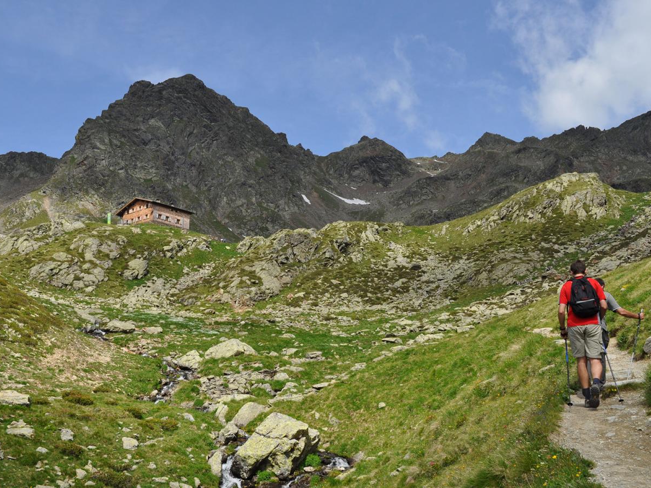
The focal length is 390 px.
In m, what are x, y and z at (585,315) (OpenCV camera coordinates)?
(7.85, 2.18, 12.60)

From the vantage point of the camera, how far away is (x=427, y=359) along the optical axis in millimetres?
26649

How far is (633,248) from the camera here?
5936 centimetres

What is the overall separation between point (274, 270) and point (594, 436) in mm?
65759

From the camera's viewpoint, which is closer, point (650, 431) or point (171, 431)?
point (650, 431)

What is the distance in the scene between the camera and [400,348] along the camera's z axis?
108ft

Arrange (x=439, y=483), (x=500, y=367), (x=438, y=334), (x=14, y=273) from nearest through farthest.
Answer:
(x=439, y=483) → (x=500, y=367) → (x=438, y=334) → (x=14, y=273)

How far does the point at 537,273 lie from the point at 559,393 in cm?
5387

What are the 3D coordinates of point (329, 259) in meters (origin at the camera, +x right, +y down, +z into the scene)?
(0.52, 3.17, 79.56)

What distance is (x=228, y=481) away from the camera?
18466 millimetres

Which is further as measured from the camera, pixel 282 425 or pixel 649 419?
pixel 282 425

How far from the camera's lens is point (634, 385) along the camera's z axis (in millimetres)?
12810

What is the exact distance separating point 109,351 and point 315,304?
33683mm

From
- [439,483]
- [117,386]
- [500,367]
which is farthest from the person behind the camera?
[117,386]

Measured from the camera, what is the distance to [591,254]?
6332 cm

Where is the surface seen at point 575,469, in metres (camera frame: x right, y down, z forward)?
(5.25, 4.77, 8.76)

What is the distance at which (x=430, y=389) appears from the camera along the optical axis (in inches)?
885

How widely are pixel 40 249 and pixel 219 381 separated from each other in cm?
6703

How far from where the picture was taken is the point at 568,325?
13.1m

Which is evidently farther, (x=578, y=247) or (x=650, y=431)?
(x=578, y=247)

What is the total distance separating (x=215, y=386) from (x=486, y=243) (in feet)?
219

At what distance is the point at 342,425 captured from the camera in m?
22.9

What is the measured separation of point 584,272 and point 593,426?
14.5ft
